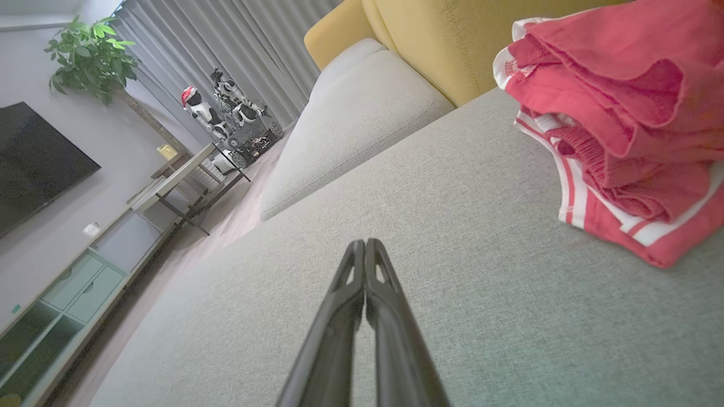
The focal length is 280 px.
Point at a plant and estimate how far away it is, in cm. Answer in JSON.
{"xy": [90, 57], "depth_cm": 246.4}
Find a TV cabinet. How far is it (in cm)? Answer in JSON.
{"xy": [73, 288], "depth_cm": 174.9}
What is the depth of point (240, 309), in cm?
34.2
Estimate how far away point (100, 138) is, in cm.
256.9
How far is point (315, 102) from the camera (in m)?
1.29
